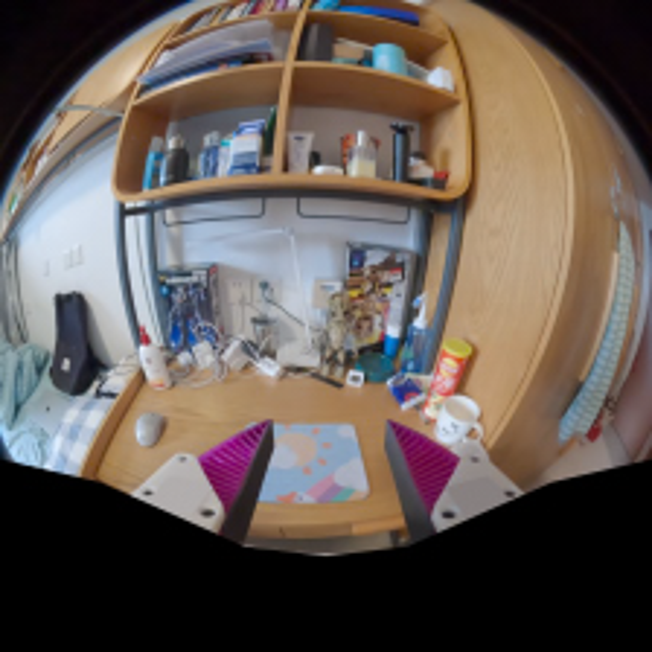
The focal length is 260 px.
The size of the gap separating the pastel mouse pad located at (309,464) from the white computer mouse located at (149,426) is 27.6 centimeters.
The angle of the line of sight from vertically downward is 64 degrees.
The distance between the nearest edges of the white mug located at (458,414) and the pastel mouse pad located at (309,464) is 17.7 centimeters.
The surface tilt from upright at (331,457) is 89 degrees.
